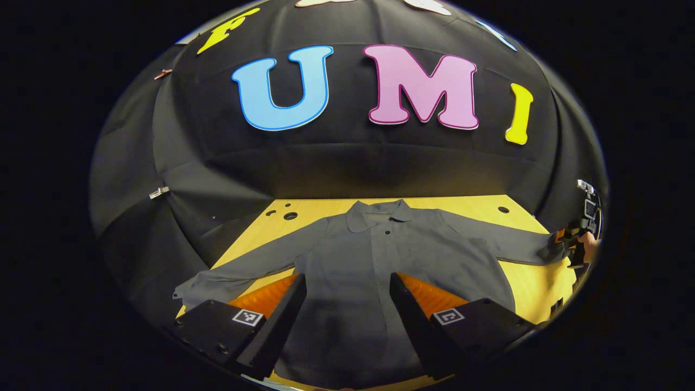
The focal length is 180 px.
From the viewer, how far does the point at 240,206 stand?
0.693 meters

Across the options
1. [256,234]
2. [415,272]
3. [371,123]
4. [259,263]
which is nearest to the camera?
[415,272]

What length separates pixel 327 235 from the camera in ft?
1.549

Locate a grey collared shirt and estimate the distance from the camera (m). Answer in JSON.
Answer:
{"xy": [375, 261], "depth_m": 0.357}

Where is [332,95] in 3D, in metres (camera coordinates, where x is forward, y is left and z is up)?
(0.398, 0.041, 0.326)

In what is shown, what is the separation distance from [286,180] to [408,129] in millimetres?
471

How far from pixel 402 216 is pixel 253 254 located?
18.24 inches

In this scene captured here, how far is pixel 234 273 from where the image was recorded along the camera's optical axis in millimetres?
331

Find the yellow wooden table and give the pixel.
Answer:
(532, 283)

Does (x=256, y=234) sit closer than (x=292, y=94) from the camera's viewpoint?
No

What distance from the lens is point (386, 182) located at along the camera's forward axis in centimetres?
59.5

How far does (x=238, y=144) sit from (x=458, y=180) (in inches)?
32.68

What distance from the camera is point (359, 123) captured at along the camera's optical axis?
1.489 feet

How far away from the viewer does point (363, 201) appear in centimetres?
65.3

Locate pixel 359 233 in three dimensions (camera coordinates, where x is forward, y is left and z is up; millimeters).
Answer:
(475, -33, -108)

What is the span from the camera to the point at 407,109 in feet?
1.334

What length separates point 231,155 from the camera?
1.790 feet

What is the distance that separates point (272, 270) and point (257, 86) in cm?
58.7

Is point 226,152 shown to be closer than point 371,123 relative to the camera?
No
